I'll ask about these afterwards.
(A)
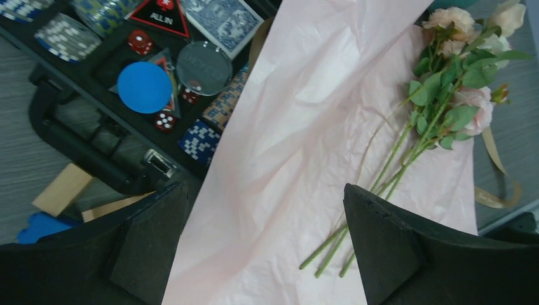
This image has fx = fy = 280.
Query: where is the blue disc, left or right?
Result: left
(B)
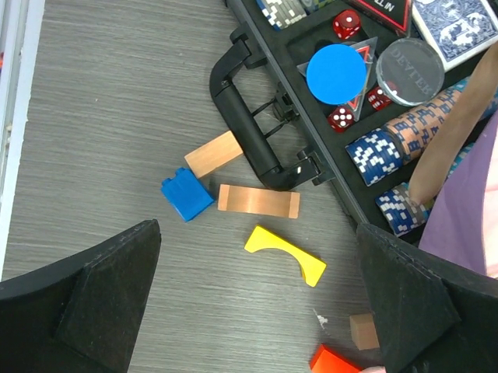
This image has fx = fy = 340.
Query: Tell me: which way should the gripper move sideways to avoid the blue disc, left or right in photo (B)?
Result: left
